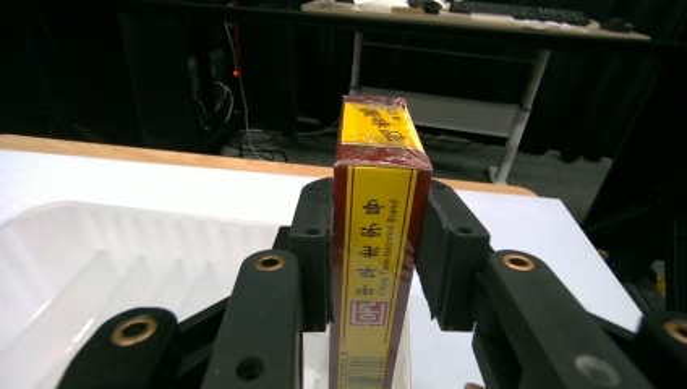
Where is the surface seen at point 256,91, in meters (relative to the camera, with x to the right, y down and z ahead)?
(-0.460, -0.549, 1.882)

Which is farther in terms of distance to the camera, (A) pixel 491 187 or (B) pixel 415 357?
(A) pixel 491 187

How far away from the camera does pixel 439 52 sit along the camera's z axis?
1.593 meters

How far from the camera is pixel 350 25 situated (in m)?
1.111

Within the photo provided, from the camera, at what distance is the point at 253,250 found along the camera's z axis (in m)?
0.223

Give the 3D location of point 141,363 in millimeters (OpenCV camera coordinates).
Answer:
(-29, 25, 51)

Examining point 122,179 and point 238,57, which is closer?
point 122,179

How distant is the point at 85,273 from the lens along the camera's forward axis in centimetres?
21.7

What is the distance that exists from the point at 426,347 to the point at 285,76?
1624 mm

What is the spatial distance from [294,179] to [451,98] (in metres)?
1.441

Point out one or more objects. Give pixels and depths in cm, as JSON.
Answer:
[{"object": "tray", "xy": [81, 243], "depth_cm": 23.1}, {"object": "box", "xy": [376, 243], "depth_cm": 9.1}]

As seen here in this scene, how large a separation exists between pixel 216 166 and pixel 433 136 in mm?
1747

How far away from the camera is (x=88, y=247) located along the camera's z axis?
0.233 metres

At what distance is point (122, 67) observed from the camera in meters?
1.165

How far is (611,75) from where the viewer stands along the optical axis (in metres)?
1.820

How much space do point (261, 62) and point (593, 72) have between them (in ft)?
5.662

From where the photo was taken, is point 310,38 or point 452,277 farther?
point 310,38

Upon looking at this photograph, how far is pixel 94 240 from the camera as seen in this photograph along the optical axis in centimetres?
23.2
